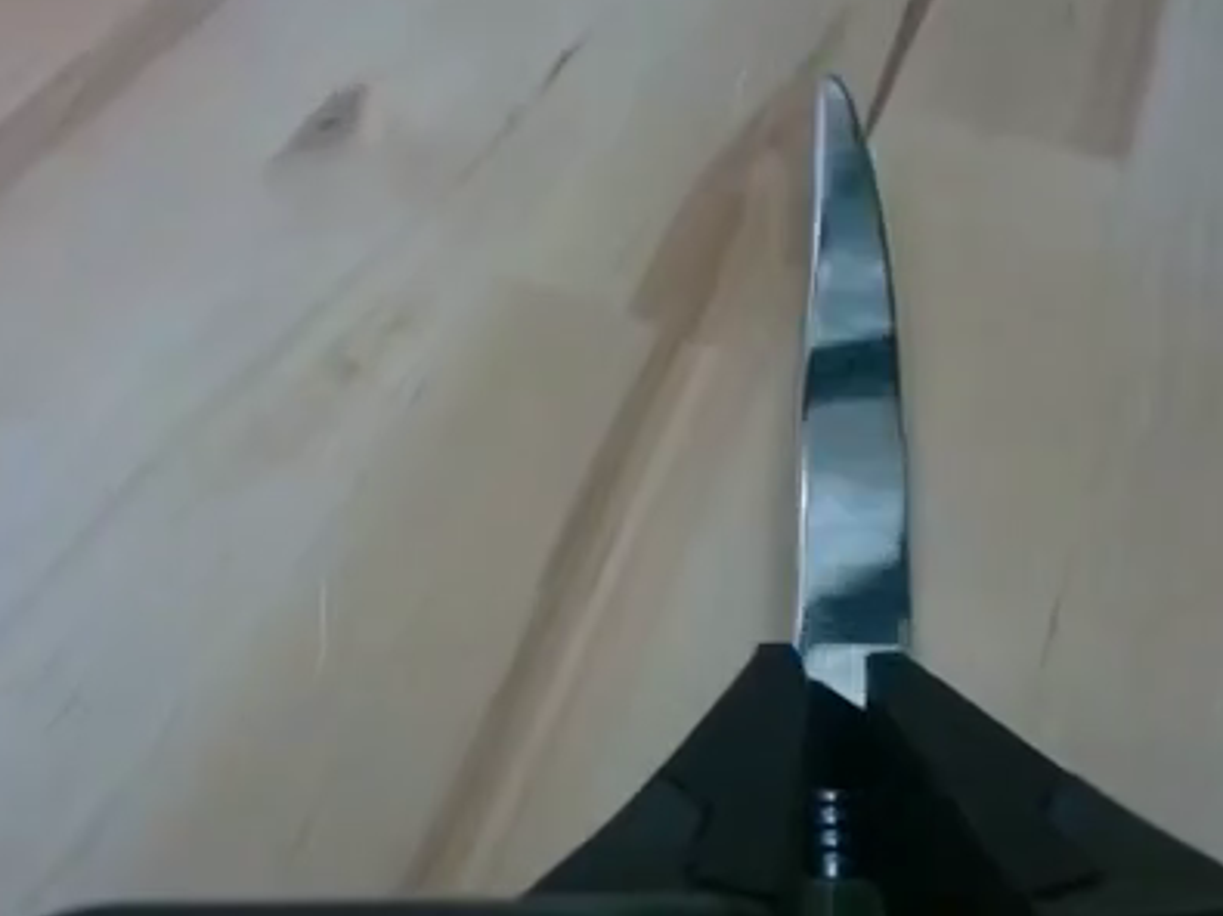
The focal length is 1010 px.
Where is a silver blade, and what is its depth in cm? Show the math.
Pixel: (849, 416)
Endpoints: (804, 388), (900, 391)
Span in the image = √((900 − 804)² + (391 − 388)²) = 96 px
Physical span ≈ 1.1 cm
Depth = focal length × physical span / span in the image = 1010 × 1.1 / 96 = 11.6 cm
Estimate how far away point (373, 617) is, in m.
0.11
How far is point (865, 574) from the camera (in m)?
0.11
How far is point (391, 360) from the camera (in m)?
0.12
